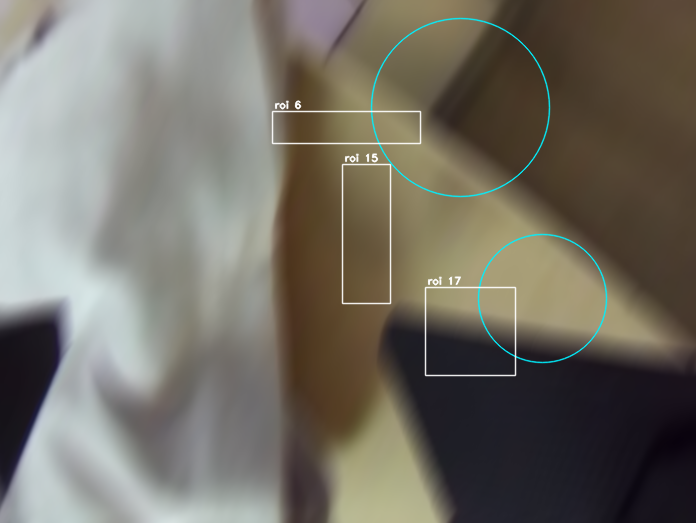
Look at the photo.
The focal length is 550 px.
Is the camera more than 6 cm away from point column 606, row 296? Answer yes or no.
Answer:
Yes.
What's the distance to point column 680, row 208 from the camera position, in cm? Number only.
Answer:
82.9
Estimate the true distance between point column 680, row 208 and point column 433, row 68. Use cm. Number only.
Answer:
49.9
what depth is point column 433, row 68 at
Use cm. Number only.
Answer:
78.7
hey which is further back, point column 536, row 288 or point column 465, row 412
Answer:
point column 536, row 288
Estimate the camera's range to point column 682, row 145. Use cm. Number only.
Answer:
82.7
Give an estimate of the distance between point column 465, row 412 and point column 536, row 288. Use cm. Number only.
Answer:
5.2
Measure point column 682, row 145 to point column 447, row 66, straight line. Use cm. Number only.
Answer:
45.1
